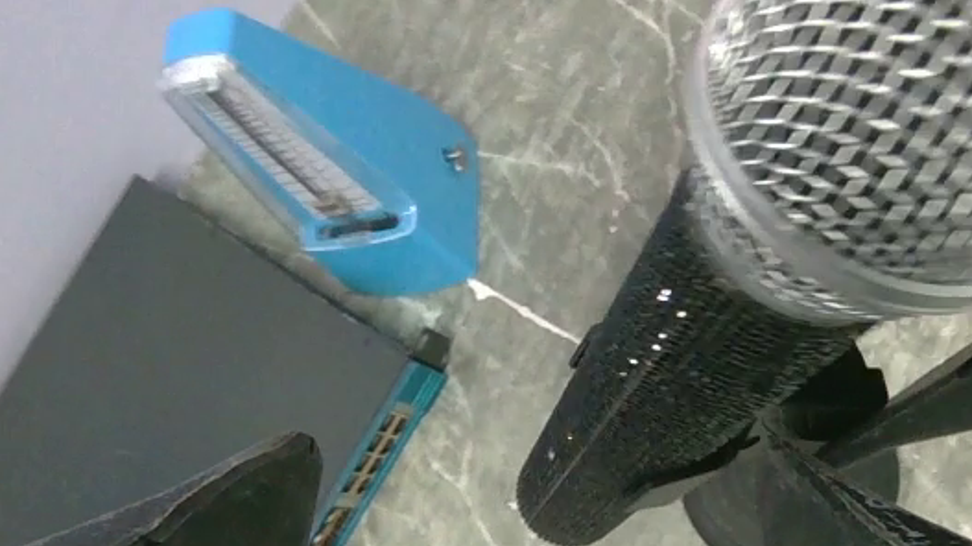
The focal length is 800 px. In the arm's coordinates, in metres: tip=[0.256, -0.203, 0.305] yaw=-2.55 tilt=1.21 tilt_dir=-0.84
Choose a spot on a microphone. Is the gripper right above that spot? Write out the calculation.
Microphone: at (912, 91)
Spot straight below the gripper: (610, 483)
Offset right in the image ≈ 0.066 m
Offset up in the image ≈ 0.023 m
Image right, in the arm's axes = (cos(yaw), sin(yaw)) = (cos(-2.55), sin(-2.55)) = (-0.830, -0.558)
Image up, in the arm's axes = (-sin(yaw), cos(yaw)) = (0.558, -0.830)
Move = offset right × image right + offset up × image up = 0.066 × (-0.830, -0.558) + 0.023 × (0.558, -0.830) = (-0.042, -0.056) m
New position = tip + move = (0.256, -0.203) + (-0.042, -0.056) = (0.214, -0.259) m
Distance to move = √((-0.042)² + (-0.056)²) = 0.070 m
Lined up (within 0.02 m)? 0.070 ≥ 0.02, so no
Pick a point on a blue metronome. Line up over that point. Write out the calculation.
Blue metronome: at (353, 157)
Spot straight below the gripper: (610, 483)
Offset right in the image ≈ -0.174 m
Offset up in the image ≈ 0.191 m
Image right, in the arm's axes = (cos(yaw), sin(yaw)) = (cos(-2.55), sin(-2.55)) = (-0.830, -0.558)
Image up, in the arm's axes = (-sin(yaw), cos(yaw)) = (0.558, -0.830)
Move = offset right × image right + offset up × image up = -0.174 × (-0.830, -0.558) + 0.191 × (0.558, -0.830) = (0.251, -0.061) m
New position = tip + move = (0.256, -0.203) + (0.251, -0.061) = (0.507, -0.264) m
Distance to move = √(0.251² + (-0.061)²) = 0.258 m
Already lined up (within 0.02 m)? 0.258 ≥ 0.02, so no
